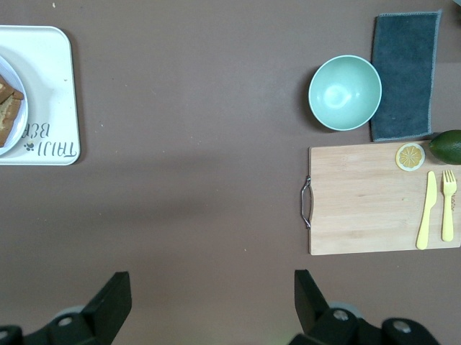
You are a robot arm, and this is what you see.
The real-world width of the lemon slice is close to 6cm.
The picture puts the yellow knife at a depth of 57cm.
